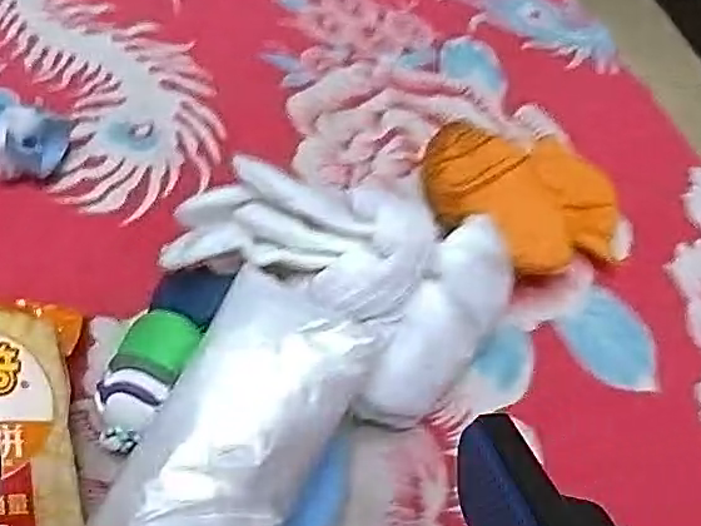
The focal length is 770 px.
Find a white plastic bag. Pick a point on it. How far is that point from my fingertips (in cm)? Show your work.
Where the fingertips would meet: pixel (235, 420), depth ≈ 13.1 cm
White plastic bag: pixel (222, 461), depth ≈ 14.0 cm
Forward = object depth - fingertip depth = 14.0 - 13.1 = 0.9 cm
Right of the fingertips ≈ -0.2 cm
Down from the fingertips ≈ 1.1 cm
Straight-line distance = √(forward² + right² + down²) = √(0.9² + (-0.2)² + 1.1²) = 1.4 cm
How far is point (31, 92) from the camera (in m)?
0.244
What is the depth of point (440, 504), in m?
0.175
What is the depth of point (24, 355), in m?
0.163
